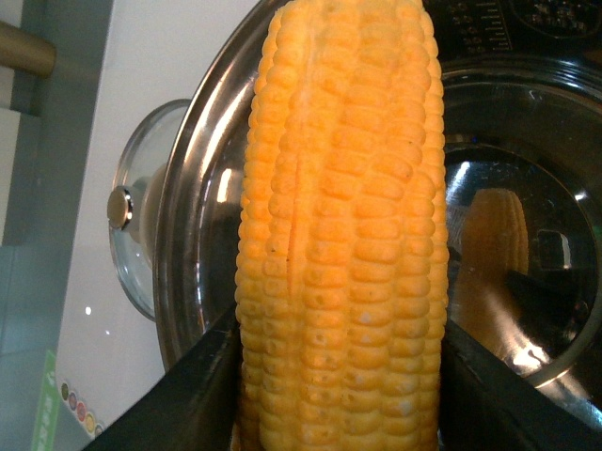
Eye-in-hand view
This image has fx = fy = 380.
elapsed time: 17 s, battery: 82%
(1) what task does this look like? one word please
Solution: cooking
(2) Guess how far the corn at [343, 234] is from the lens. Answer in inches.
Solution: That's 2.8 inches.
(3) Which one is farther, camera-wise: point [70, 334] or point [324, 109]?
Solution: Farther: point [70, 334]
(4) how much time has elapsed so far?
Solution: 17 seconds have elapsed.
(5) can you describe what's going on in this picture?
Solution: a yellow ear of corn is held up close to the camera between dark gripper fingers. behind it is a shiny metal pot or bowl with a reflection in it, sitting on a dark surface. a clear glass lid lies on the white counter to the left.
